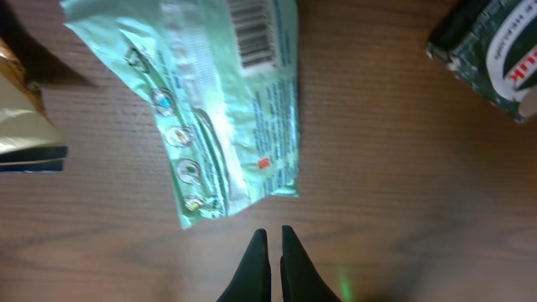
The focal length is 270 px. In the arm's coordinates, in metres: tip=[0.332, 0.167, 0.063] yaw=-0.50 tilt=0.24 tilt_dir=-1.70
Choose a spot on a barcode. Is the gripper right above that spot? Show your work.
Barcode: at (254, 59)
Going straight down, the gripper lands at: (258, 164)
Offset right in the image: about -0.001 m
Offset up in the image: about 0.051 m
Image right, in the arm's axes = (cos(yaw), sin(yaw)) = (cos(-0.50), sin(-0.50)) = (0.878, -0.479)
Image up, in the arm's axes = (-sin(yaw), cos(yaw)) = (0.479, 0.878)
Move = offset right * image right + offset up * image up = -0.001 * (0.878, -0.479) + 0.051 * (0.479, 0.878) = (0.024, 0.045) m
New position = tip + move = (0.332, 0.167) + (0.024, 0.045) = (0.356, 0.212) m
Distance to move = sqrt(0.024^2 + 0.045^2) = 0.051 m
Lined up (within 0.02 m)? 0.051 >= 0.02, so no
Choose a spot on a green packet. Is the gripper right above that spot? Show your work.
Green packet: at (200, 54)
Going straight down, the gripper lands at: (258, 164)
Offset right in the image: about -0.019 m
Offset up in the image: about 0.054 m
Image right, in the arm's axes = (cos(yaw), sin(yaw)) = (cos(-0.50), sin(-0.50)) = (0.878, -0.479)
Image up, in the arm's axes = (-sin(yaw), cos(yaw)) = (0.479, 0.878)
Move = offset right * image right + offset up * image up = -0.019 * (0.878, -0.479) + 0.054 * (0.479, 0.878) = (0.009, 0.057) m
New position = tip + move = (0.332, 0.167) + (0.009, 0.057) = (0.341, 0.224) m
Distance to move = sqrt(0.009^2 + 0.057^2) = 0.058 m
Lined up (within 0.02 m)? 0.058 >= 0.02, so no
